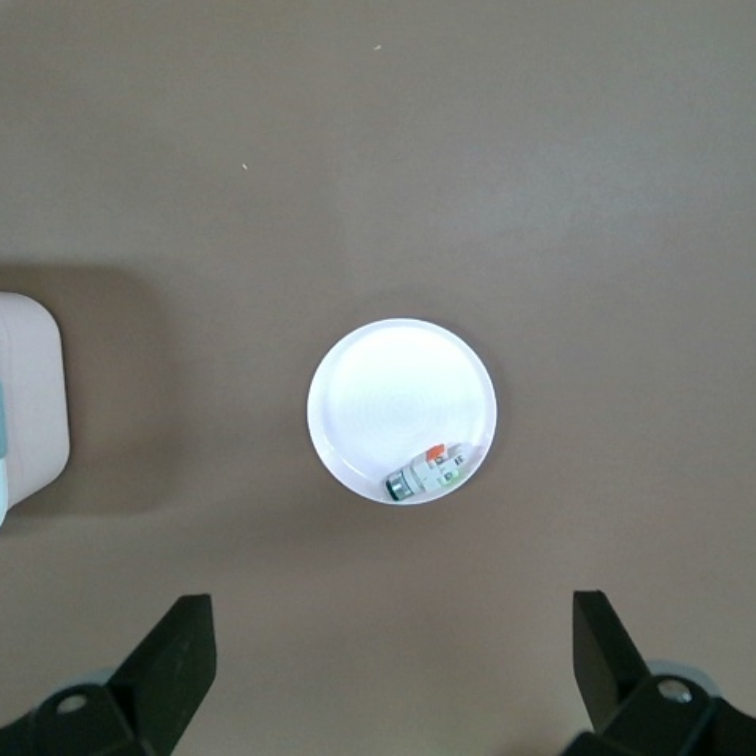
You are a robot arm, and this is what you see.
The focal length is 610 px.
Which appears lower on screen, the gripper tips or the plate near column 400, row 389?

the gripper tips

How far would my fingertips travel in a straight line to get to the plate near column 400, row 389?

about 446 millimeters

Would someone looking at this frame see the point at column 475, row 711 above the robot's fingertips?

no

